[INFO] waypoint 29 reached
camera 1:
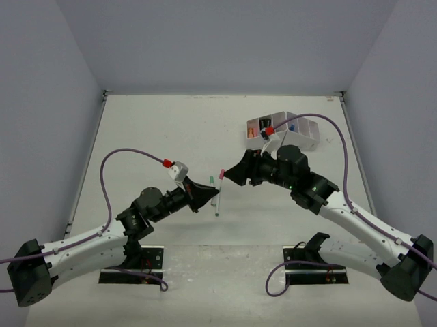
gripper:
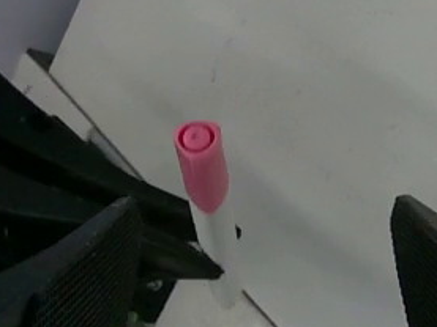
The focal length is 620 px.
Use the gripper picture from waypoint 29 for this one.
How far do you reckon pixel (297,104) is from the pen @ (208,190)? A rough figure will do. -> 293 mm
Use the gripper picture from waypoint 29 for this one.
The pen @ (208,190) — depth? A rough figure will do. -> 172 mm
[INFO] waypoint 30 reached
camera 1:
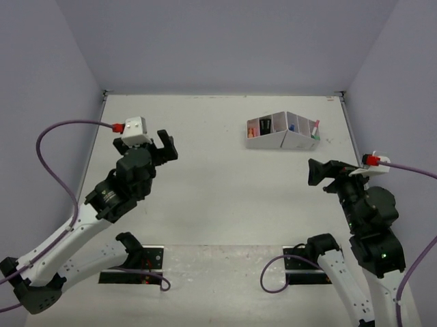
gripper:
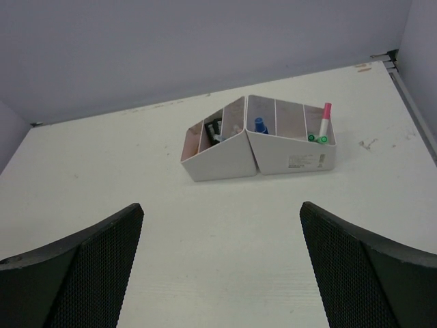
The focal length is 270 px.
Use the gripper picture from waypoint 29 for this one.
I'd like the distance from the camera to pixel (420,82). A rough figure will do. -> 383 mm
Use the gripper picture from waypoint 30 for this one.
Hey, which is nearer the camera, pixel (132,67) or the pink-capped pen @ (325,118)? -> The pink-capped pen @ (325,118)
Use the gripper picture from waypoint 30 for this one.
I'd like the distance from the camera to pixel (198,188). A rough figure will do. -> 571 mm
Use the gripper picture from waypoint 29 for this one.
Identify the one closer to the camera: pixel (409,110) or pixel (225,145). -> Pixel (409,110)
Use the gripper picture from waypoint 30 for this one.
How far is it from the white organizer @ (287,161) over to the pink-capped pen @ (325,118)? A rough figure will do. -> 107 mm
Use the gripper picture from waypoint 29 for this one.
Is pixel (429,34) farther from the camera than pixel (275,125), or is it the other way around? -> Pixel (275,125)
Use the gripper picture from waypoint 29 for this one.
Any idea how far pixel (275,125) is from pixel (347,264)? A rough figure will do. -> 121 mm
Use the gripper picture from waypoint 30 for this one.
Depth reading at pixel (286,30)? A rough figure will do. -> 645 mm
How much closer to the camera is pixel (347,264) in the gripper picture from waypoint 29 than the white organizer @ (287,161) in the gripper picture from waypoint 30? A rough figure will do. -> 93 mm
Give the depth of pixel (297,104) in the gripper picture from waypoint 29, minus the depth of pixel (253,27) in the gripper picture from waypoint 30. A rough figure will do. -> -188 mm
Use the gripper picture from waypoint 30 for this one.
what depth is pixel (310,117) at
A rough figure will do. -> 500 mm
